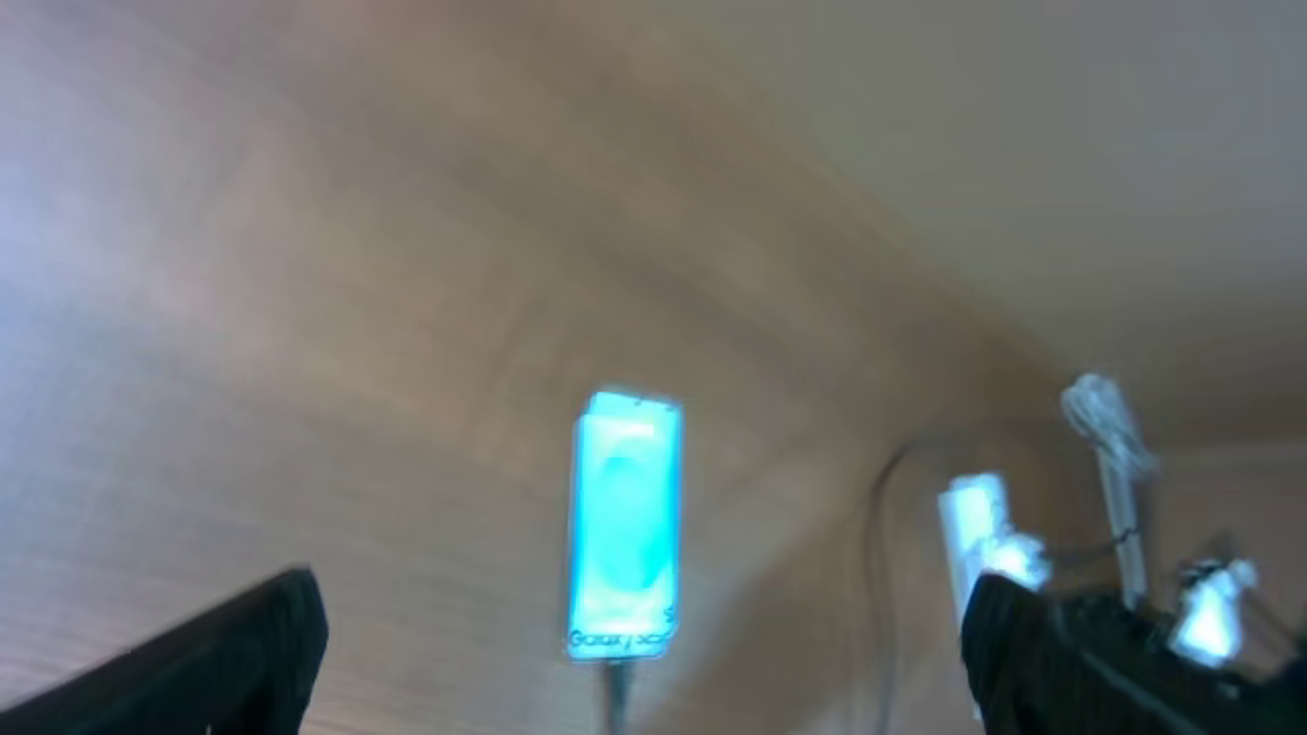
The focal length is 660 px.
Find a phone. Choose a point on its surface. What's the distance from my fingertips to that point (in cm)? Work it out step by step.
Where the fingertips would meet: at (647, 603), depth ≈ 9.5 cm
Phone: at (627, 425), depth ≈ 42.9 cm
Forward = object depth - fingertip depth = 42.9 - 9.5 = 33.4 cm
Right of the fingertips ≈ -1.6 cm
Down from the fingertips ≈ 0.3 cm
Distance = √(forward² + right² + down²) = √(33.4² + (-1.6)² + 0.3²) = 33.4 cm
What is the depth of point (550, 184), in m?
0.45
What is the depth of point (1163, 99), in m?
0.49
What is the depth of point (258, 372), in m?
0.32
